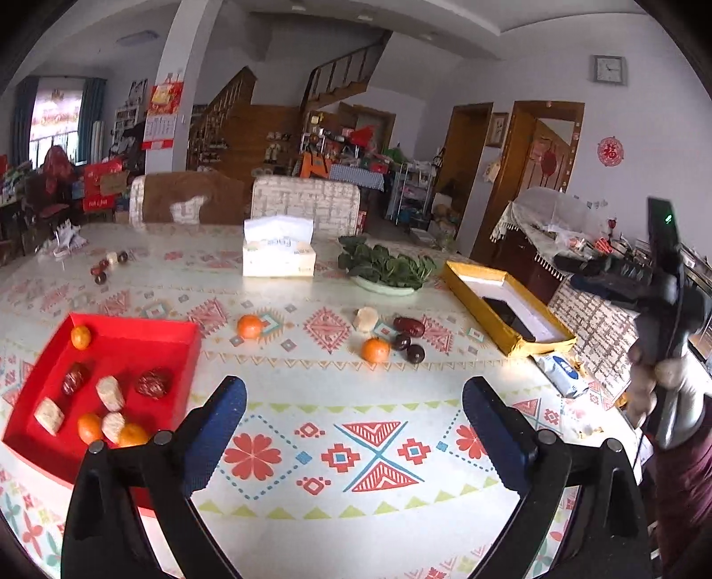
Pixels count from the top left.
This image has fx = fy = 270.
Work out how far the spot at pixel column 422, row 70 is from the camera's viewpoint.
Approx. 3.190 m
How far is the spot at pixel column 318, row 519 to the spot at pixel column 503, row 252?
Approx. 2.033 m
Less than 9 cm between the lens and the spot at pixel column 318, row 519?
No
